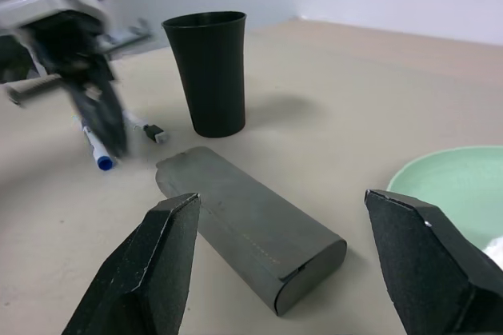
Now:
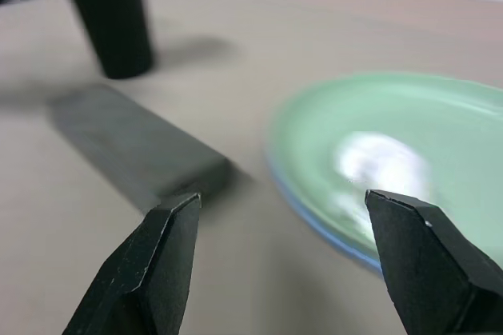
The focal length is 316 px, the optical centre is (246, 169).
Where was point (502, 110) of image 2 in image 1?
out of view
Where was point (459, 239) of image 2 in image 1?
on the gripper
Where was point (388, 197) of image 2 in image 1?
on the gripper
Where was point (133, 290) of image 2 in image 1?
on the gripper
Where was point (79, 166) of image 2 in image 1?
hidden
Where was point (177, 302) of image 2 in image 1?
on the gripper
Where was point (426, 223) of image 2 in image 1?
on the gripper
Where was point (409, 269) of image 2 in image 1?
on the gripper
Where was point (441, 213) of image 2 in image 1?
on the gripper
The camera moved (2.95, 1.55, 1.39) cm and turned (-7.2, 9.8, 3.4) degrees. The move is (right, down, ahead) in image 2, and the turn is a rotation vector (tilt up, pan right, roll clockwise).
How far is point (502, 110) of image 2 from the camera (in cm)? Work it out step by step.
Match in image 1: out of view, so can't triangulate
Depth by eye: about 23.0 cm
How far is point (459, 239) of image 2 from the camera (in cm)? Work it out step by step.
Match in image 1: it moves with the camera, so can't triangulate
Depth by eye: about 6.8 cm
